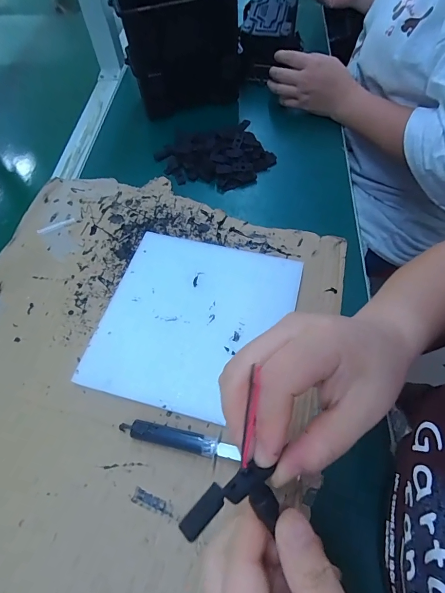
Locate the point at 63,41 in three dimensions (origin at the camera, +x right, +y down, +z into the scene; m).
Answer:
(-0.358, -0.577, 0.770)

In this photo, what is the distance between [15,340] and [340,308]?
36.0 centimetres

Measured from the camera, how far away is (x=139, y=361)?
1.188ft

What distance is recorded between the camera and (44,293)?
415 mm

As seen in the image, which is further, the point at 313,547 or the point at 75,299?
the point at 75,299

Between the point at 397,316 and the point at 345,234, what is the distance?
219mm

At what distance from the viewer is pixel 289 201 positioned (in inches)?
19.13

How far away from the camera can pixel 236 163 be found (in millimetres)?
491

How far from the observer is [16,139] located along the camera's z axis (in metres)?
0.884

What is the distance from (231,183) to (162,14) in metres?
0.232

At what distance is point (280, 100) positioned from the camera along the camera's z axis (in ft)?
1.854

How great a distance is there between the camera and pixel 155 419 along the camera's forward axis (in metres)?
0.342

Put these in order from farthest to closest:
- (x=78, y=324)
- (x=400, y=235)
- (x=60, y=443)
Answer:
(x=400, y=235) → (x=78, y=324) → (x=60, y=443)

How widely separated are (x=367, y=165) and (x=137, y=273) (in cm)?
44.0

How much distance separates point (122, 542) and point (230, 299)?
0.775 feet

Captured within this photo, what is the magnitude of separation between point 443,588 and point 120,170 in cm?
61.8

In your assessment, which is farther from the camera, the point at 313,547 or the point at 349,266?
the point at 349,266

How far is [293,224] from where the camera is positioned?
1.503ft

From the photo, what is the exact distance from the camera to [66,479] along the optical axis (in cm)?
31.2

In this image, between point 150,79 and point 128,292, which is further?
point 150,79

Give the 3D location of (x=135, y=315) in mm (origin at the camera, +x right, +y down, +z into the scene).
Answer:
(-96, 20, 387)

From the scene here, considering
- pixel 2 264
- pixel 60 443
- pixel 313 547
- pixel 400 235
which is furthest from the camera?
pixel 400 235

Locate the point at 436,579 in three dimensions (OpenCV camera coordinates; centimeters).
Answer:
(11.1, 14.6, 18.7)
